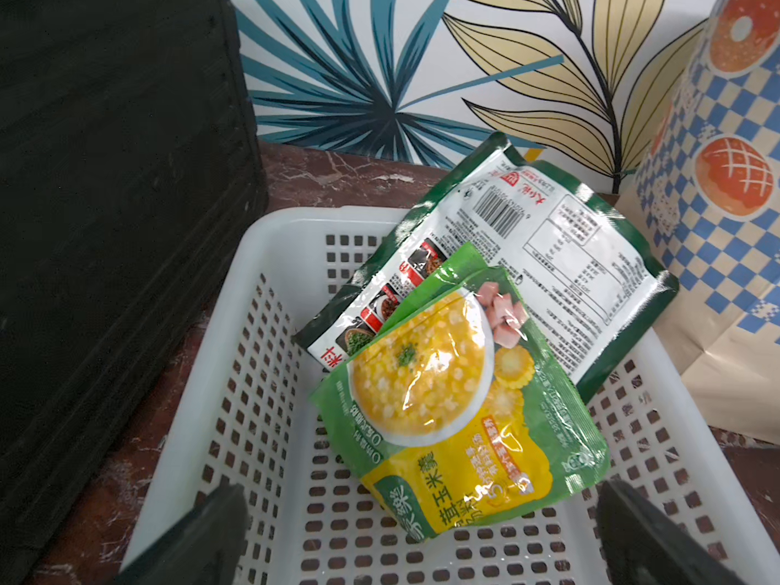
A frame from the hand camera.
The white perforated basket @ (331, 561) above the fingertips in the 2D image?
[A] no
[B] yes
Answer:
[A]
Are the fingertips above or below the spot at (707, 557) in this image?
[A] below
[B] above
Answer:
[B]
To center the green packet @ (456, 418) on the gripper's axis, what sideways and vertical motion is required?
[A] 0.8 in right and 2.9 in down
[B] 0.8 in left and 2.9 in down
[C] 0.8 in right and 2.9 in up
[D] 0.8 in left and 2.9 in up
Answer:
[A]
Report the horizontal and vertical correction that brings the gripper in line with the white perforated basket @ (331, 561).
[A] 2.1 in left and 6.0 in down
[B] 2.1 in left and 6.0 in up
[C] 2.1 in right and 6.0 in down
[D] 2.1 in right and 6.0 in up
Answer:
[A]
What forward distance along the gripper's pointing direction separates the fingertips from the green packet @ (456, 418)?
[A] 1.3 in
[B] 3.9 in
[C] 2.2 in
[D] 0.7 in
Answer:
[B]
